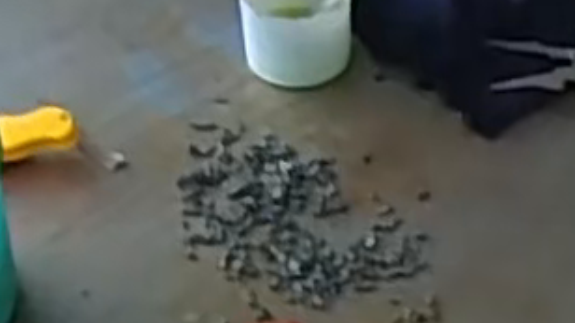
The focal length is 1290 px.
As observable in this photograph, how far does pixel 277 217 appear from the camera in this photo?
0.685 metres

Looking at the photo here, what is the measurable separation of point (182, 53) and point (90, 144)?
0.316 ft

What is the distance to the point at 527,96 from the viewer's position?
738 millimetres

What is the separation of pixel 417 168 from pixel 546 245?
8.8 centimetres

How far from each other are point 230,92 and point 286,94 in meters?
0.033

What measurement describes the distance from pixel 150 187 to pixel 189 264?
64mm

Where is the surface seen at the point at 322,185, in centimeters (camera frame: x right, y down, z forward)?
(1.9, 1.3, 70.0)

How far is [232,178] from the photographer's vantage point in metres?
0.704

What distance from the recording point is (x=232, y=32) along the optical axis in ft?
2.580

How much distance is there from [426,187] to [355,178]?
0.039 meters

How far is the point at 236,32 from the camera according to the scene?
0.784 m

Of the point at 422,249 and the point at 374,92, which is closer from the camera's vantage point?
the point at 422,249

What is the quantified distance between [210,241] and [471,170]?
0.495 feet

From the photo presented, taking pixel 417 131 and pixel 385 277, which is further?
pixel 417 131

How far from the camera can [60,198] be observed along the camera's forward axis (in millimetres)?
709

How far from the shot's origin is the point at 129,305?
651mm

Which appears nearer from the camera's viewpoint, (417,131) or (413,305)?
(413,305)

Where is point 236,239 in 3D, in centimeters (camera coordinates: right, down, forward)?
(-2.7, 4.1, 67.4)

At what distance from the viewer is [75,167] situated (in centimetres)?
72.4

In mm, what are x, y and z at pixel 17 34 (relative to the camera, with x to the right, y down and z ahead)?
(-163, -77, 795)

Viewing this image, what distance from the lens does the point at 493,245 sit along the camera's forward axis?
66.3 cm
